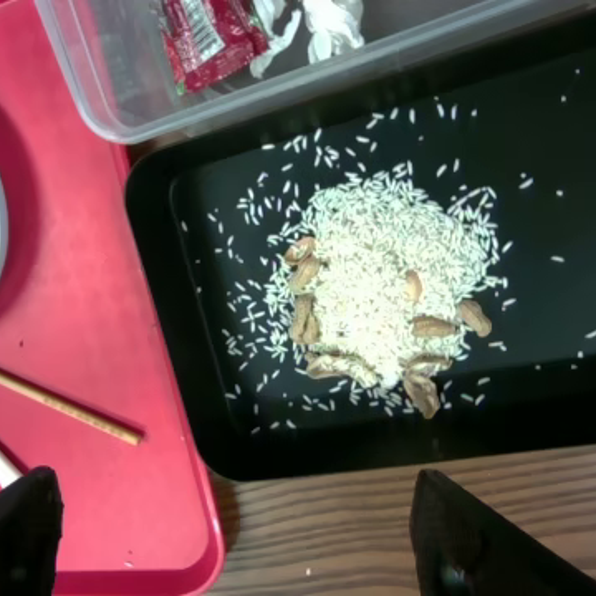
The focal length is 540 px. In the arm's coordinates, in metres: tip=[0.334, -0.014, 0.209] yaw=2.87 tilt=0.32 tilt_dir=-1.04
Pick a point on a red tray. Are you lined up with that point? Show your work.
Red tray: at (65, 330)
Going straight down, the gripper lands at: (326, 282)
Error right in the image ~ -0.169 m
Error up in the image ~ -0.042 m
Image right, in the arm's axes = (cos(yaw), sin(yaw)) = (cos(2.87), sin(2.87)) = (-0.963, 0.268)
Image up, in the arm's axes = (-sin(yaw), cos(yaw)) = (-0.268, -0.963)
Move = error right * image right + error up * image up = -0.169 * (-0.963, 0.268) + (-0.042) * (-0.268, -0.963) = (0.174, -0.005) m
Target = tip + move = (0.334, -0.014) + (0.174, -0.005) = (0.508, -0.019) m
Length of the move = sqrt(0.174**2 + (-0.005)**2) = 0.174 m
Lined up (within 0.02 m)? 0.174 >= 0.02, so no
